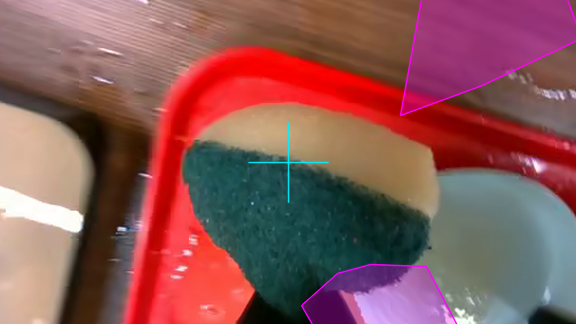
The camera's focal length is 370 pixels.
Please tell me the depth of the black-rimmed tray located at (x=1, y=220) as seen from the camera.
That's 0.222 m.
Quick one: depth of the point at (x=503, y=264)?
Roughly 0.245 m.
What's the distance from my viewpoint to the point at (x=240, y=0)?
Estimated at 0.193 m.
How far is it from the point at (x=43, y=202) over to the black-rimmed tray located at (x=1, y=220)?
About 0.028 m.
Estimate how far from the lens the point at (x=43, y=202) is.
Maybe 0.219 m.
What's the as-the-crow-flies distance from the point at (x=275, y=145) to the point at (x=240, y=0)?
Just about 0.142 m.
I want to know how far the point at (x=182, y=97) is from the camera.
Roughly 0.203 m.
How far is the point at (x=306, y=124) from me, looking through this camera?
It's about 0.081 m away.
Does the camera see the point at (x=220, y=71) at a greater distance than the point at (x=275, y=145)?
yes
